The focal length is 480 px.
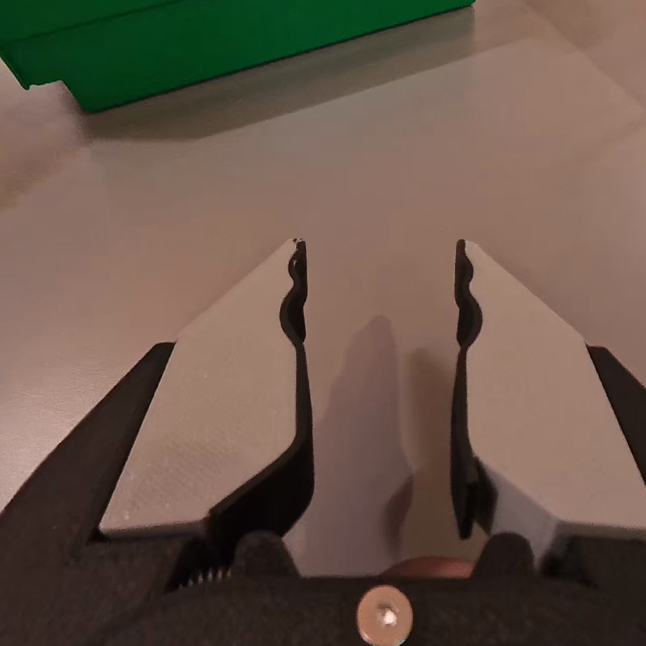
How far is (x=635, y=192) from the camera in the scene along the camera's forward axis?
0.221m

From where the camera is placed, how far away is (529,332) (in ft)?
0.301

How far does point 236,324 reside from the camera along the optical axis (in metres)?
0.101

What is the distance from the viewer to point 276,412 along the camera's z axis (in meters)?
0.081

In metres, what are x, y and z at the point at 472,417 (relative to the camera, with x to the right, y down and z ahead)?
(0.025, 0.015, 0.076)

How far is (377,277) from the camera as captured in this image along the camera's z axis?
0.713ft

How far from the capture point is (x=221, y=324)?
0.101 metres

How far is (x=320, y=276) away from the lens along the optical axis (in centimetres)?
22.1

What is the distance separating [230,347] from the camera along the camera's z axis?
0.095 m

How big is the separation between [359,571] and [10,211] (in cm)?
24.0

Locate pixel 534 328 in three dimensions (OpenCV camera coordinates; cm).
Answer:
(4.4, 0.1, 9.3)

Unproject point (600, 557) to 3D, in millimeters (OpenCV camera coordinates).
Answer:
(35, 29, 57)

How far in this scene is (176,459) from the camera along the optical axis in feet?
0.247
